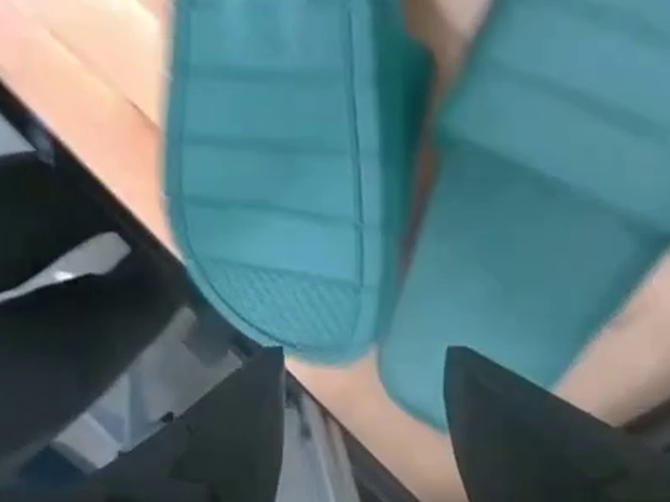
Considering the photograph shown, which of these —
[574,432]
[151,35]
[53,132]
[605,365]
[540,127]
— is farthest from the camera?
[53,132]

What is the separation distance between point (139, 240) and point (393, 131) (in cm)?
20.0

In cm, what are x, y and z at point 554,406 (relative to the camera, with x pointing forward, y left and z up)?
(7.9, -3.1, -2.2)

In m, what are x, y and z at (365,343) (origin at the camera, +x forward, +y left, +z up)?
(0.226, -0.012, -0.038)

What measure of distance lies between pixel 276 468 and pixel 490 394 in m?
0.037

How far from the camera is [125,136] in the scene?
0.319 metres

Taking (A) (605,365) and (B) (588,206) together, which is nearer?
(B) (588,206)

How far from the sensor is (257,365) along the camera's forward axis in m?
0.093

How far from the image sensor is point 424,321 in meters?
0.237

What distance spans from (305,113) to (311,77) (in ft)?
0.042

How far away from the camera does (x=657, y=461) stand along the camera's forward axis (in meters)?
0.063

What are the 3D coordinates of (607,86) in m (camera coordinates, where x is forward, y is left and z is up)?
(0.169, -0.081, 0.049)

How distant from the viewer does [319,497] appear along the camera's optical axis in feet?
1.004

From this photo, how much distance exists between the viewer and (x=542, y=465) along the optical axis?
7.0 cm

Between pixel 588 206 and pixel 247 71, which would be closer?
pixel 588 206

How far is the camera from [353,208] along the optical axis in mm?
211

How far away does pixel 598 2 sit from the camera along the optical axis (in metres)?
0.166

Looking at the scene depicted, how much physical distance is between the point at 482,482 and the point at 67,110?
1.080 feet

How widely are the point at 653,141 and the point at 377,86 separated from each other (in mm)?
87

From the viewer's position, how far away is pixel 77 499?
0.034 m

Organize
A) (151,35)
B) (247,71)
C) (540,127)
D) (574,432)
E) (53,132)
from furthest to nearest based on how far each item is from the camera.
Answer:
(53,132) > (151,35) > (247,71) > (540,127) > (574,432)

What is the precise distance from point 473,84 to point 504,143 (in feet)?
0.069

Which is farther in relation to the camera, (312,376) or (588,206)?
(312,376)
